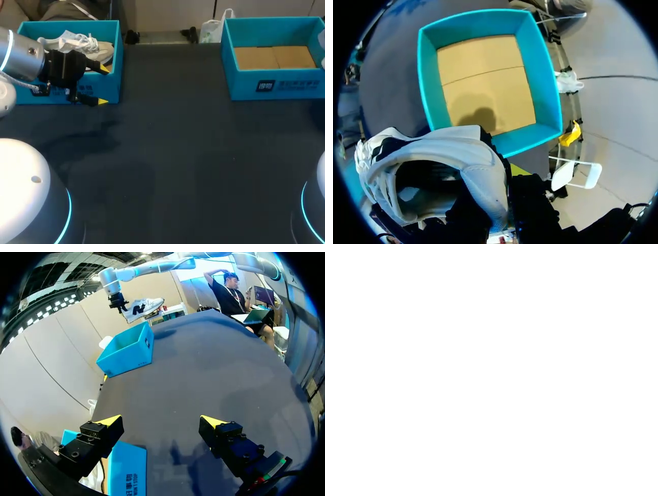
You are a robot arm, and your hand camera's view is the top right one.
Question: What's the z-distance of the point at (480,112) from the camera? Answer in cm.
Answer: 33.4 cm

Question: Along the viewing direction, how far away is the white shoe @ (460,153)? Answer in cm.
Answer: 7.6 cm

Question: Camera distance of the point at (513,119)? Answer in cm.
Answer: 36.2 cm

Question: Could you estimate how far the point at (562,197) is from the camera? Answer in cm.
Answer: 111.9 cm

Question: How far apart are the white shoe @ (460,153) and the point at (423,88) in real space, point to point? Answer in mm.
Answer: 184 mm

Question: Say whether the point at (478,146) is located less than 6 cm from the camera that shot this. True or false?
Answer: False

